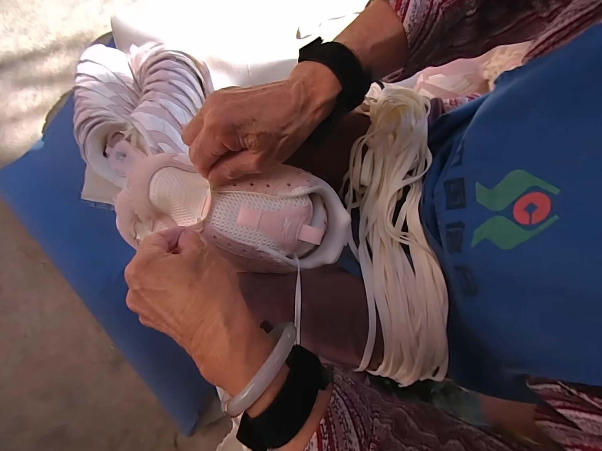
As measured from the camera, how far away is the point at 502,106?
9.58 inches

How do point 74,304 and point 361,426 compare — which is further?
point 74,304

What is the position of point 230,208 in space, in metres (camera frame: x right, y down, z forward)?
(-0.067, -0.016, 0.273)

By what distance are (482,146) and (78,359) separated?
2.988ft

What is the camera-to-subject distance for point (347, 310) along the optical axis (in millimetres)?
299

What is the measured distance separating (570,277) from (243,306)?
206 millimetres

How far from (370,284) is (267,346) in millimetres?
164

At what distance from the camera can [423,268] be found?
1.015 ft

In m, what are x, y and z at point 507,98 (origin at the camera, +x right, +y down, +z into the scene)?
(0.173, -0.106, 0.241)

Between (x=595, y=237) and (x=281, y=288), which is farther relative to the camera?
(x=281, y=288)

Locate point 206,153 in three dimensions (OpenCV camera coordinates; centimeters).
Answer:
(-7.6, -5.8, 23.1)

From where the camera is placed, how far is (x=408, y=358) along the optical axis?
304 millimetres

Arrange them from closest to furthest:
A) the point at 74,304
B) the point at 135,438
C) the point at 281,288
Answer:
1. the point at 281,288
2. the point at 135,438
3. the point at 74,304

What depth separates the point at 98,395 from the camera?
26.24 inches

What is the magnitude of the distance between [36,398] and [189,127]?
32.99 inches

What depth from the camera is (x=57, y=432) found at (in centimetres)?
65.8

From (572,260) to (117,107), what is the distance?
0.851 meters

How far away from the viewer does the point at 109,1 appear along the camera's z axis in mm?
934

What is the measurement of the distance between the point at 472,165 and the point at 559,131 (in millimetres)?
66

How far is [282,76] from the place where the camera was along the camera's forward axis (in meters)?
0.806

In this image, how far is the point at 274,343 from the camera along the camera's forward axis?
0.640 ft

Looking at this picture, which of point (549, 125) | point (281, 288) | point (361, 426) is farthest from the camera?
point (281, 288)

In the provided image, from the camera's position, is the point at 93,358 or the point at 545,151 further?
the point at 93,358
